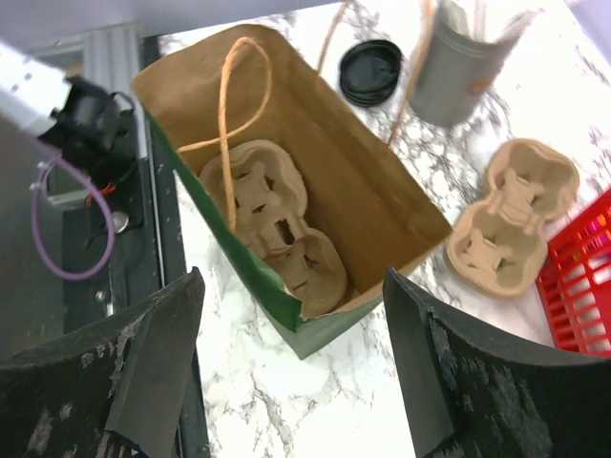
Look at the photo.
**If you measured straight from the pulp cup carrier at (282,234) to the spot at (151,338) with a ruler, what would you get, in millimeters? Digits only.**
325

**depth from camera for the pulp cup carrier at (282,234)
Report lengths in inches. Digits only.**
16.6

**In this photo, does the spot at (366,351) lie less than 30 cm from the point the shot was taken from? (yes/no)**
no

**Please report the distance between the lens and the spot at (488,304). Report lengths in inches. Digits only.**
18.5

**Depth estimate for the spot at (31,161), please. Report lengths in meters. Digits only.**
0.553

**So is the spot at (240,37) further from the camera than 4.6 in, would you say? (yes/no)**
yes

